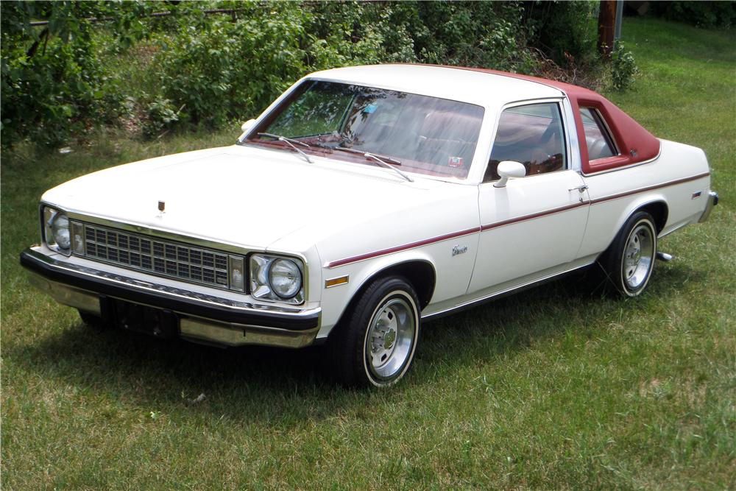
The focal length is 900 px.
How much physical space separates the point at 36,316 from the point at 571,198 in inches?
136

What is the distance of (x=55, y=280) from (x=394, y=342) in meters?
1.85

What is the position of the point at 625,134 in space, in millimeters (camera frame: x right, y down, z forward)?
(1866, -804, 6543)

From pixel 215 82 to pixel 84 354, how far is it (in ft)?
22.0

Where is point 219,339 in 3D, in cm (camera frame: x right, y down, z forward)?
(-72, 46, 440)

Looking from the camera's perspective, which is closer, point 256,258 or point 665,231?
point 256,258

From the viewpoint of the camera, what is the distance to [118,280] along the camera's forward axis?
4609 millimetres

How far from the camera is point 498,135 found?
553cm

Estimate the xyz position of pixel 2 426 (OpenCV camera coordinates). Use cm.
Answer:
(-173, 86, 429)

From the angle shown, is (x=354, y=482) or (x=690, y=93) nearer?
(x=354, y=482)

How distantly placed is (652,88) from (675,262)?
11.1 meters

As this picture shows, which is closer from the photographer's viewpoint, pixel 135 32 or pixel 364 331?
pixel 364 331

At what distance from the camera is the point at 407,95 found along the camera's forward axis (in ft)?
18.7

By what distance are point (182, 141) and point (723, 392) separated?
734 cm

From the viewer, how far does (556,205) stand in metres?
5.69

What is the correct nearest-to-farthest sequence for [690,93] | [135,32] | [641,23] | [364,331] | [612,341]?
[364,331], [612,341], [135,32], [690,93], [641,23]

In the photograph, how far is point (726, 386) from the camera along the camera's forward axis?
16.6ft

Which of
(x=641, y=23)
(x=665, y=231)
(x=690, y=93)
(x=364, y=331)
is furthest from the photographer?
(x=641, y=23)

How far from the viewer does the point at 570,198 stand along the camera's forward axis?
229 inches

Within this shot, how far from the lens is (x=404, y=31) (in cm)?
1494

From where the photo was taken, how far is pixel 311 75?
628cm

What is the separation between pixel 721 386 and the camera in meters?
5.08

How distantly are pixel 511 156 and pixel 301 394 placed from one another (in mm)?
1977
